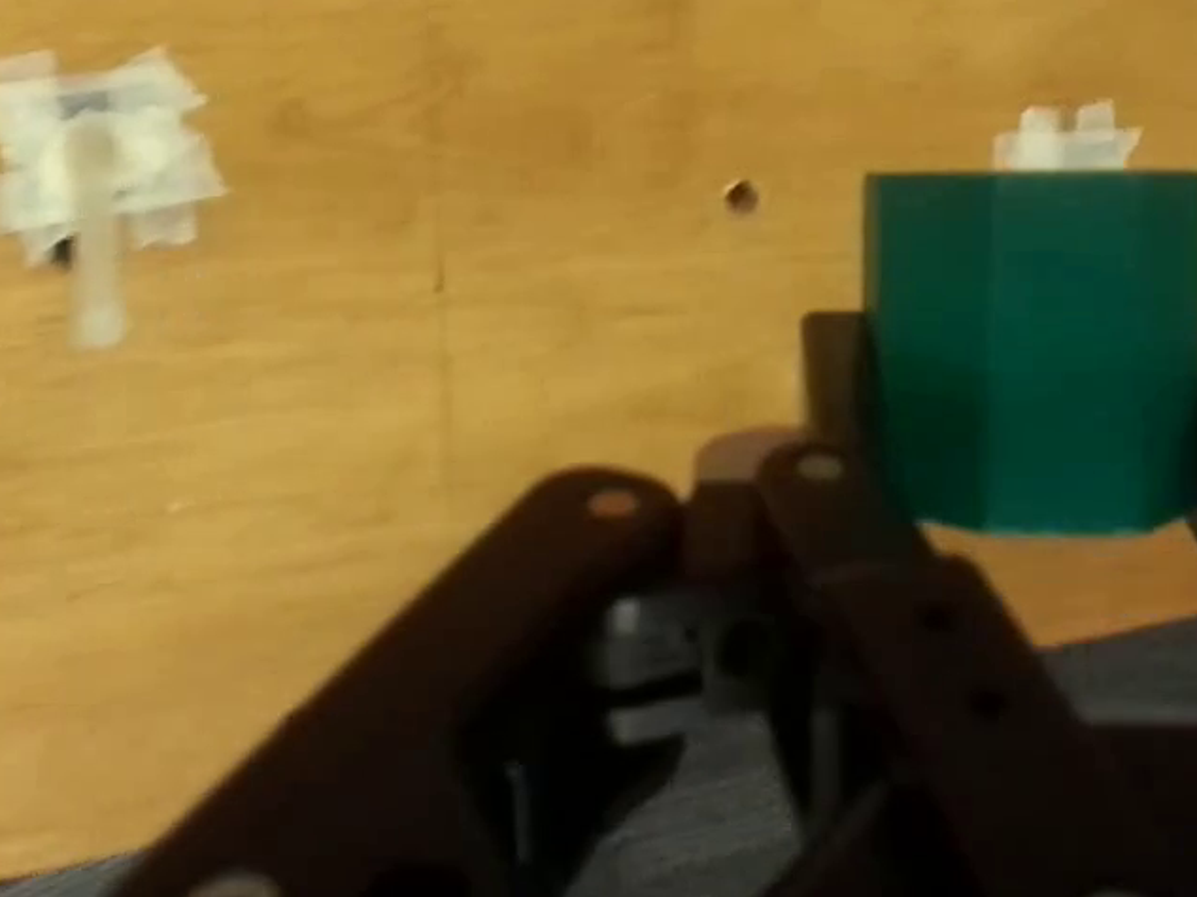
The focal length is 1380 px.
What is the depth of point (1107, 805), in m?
0.077
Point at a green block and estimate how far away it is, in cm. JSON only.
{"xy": [1041, 350], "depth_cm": 14.5}
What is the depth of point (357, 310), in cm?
33.5
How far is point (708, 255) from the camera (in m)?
0.365
